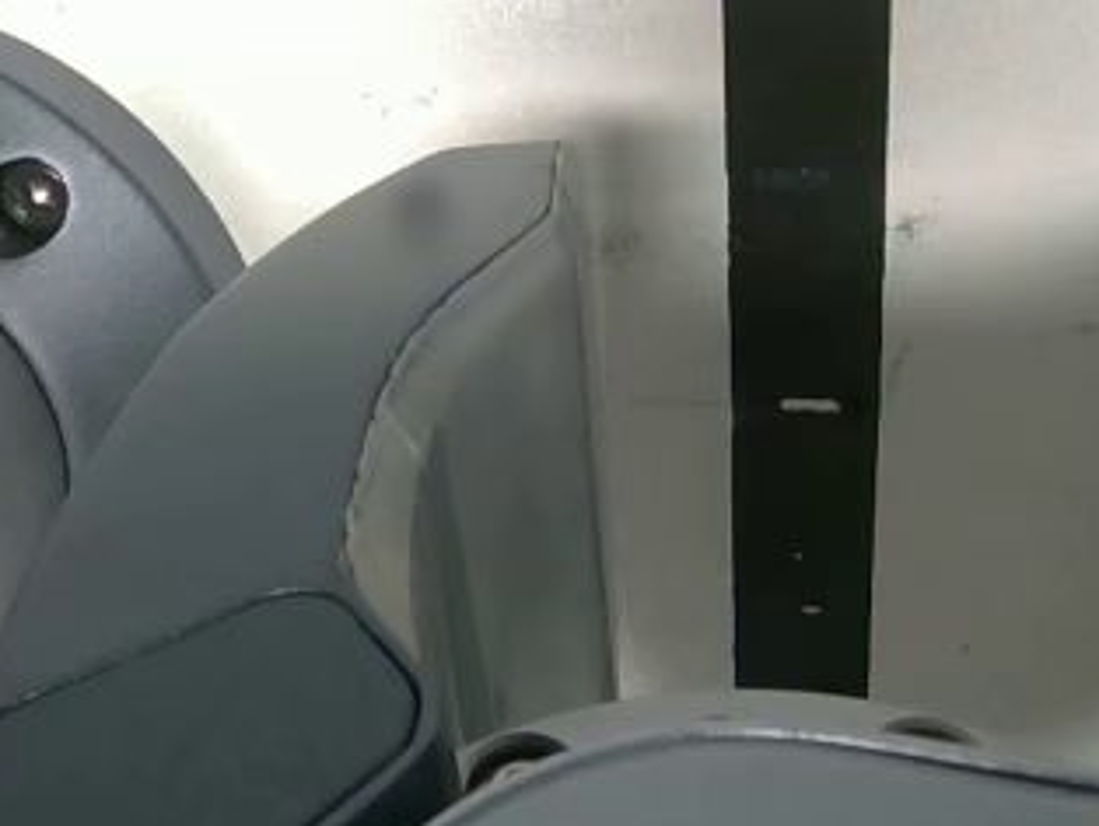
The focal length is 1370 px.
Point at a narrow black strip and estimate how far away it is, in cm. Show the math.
Pixel: (806, 208)
Edge pixels: (729, 236), (883, 236)
Apparent size = 883 - 729 = 154 px
Physical size ≈ 2.0 cm
Depth = focal length × physical size / apparent size = 1370 × 2.0 / 154 = 17.8 cm
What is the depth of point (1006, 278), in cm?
17.5
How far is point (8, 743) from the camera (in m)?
0.069
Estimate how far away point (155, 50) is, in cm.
17.6
